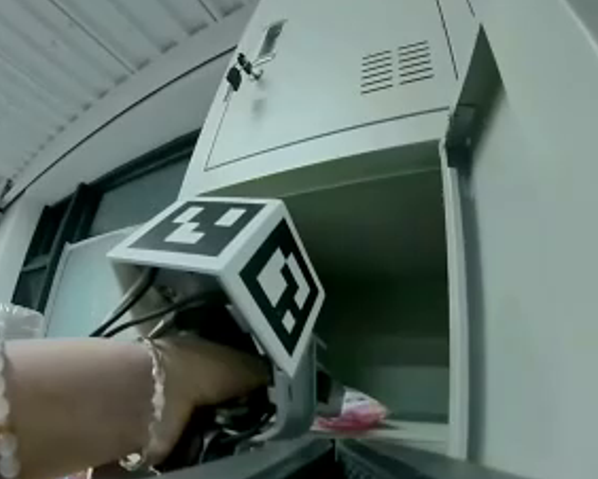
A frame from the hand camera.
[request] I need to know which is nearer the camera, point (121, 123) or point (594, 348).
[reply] Point (594, 348).
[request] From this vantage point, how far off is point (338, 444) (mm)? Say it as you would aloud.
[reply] Ninety-three millimetres.
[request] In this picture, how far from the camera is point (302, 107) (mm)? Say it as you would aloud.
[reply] Three hundred eight millimetres.
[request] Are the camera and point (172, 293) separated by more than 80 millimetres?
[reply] Yep.
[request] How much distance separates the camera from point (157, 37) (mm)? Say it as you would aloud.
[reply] One thousand six hundred ninety-six millimetres.
